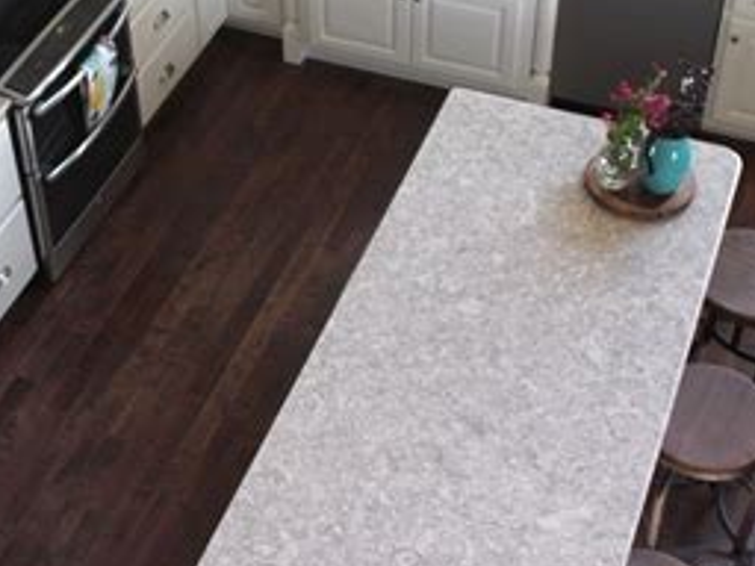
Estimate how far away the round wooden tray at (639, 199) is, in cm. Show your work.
Edges: (582, 183), (693, 201)
Real size ≈ 31.5 cm
Size in the image = sqrt((693 - 582)^2 + (201 - 183)^2) = 112 px
Focal length ≈ 1550 px
Depth = focal length * real size / size in the image = 1550 * 31.5 / 112 = 435.9 cm
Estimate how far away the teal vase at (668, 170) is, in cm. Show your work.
Edges: (668, 136), (668, 196)
Real size ≈ 16.9 cm
Size in the image = 196 - 136 = 60 px
Depth = focal length * real size / size in the image = 1550 * 16.9 / 60 = 436.6 cm
